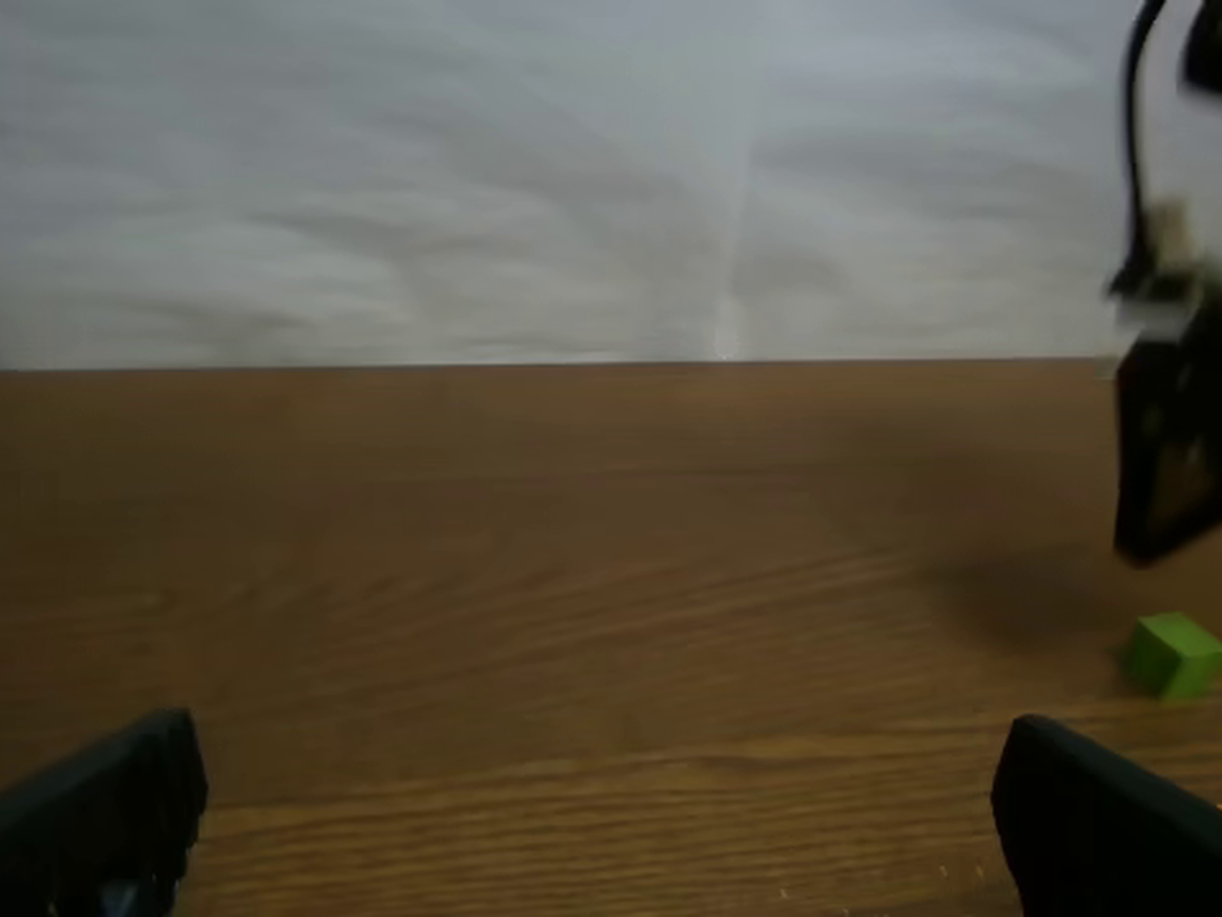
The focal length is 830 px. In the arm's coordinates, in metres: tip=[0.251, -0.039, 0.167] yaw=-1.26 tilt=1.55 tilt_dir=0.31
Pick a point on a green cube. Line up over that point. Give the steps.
Green cube: pixel (1172, 655)
Where the gripper would land: below the image
Offset right in the image: about 0.259 m
Offset up in the image: about 0.230 m
Image right, in the arm's axes = (cos(yaw), sin(yaw)) = (cos(-1.26), sin(-1.26)) = (0.306, -0.952)
Image up, in the arm's axes = (-sin(yaw), cos(yaw)) = (0.952, 0.306)
Move = offset right * image right + offset up * image up = 0.259 * (0.306, -0.952) + 0.230 * (0.952, 0.306) = (0.298, -0.176) m
Target = tip + move = (0.251, -0.039) + (0.298, -0.176) = (0.549, -0.215) m
Distance to move = sqrt(0.298^2 + (-0.176)^2) = 0.346 m
Lined up before moving (within 0.02 m)? 0.346 >= 0.02, so no
